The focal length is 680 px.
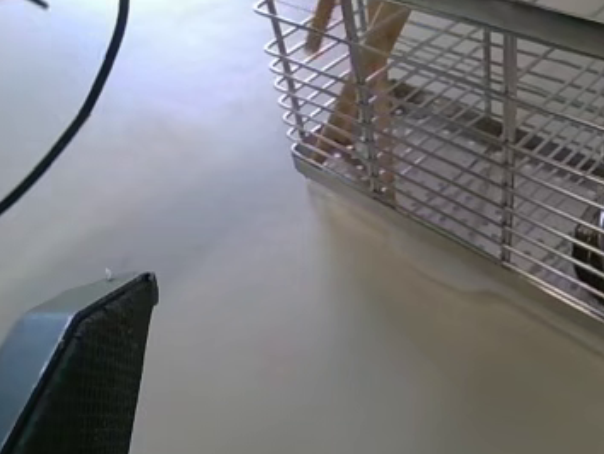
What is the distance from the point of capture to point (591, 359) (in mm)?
260

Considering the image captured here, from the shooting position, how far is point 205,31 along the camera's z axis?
21.63 inches

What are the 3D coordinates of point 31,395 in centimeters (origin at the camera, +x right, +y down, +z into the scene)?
(-2.6, 1.6, 6.4)

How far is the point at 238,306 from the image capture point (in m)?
0.32

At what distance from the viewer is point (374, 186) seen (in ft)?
1.13

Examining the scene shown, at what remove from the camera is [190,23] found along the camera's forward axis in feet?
1.85

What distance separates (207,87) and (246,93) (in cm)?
3.4

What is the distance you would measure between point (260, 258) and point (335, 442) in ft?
0.38

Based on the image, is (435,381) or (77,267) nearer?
(435,381)

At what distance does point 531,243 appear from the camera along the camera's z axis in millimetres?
274

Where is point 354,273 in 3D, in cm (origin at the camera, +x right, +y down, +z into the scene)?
(2.5, 2.3, 32.2)

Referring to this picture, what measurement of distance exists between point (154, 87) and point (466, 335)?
315mm

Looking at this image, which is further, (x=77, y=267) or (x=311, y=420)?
(x=77, y=267)

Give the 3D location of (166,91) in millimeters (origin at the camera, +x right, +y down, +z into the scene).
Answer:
(-98, -98, 489)

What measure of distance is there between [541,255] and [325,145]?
13.0cm

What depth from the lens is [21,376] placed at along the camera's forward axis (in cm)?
6.7

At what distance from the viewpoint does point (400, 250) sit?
0.33m

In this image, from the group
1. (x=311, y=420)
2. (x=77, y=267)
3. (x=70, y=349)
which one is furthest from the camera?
(x=77, y=267)

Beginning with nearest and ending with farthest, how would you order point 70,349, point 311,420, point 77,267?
point 70,349 < point 311,420 < point 77,267

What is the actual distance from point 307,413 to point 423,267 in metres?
0.09

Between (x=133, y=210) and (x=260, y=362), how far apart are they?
0.14 metres

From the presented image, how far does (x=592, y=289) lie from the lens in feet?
0.84

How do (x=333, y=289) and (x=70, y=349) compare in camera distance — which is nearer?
(x=70, y=349)
